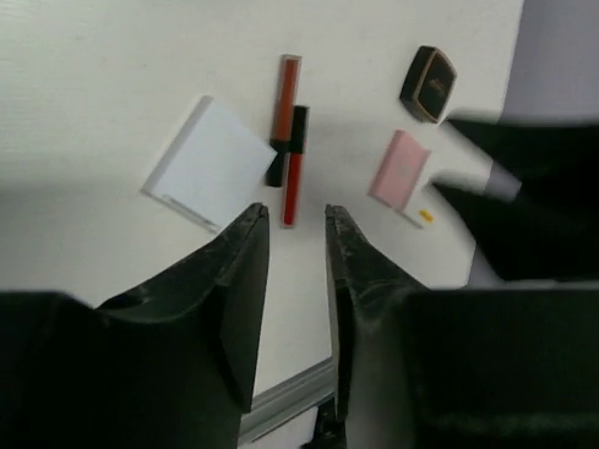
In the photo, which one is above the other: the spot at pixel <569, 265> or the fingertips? the fingertips
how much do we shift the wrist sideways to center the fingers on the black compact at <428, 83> 11.9 cm to the right
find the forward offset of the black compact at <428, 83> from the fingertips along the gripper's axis 29.0 cm
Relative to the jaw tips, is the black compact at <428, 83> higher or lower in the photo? higher
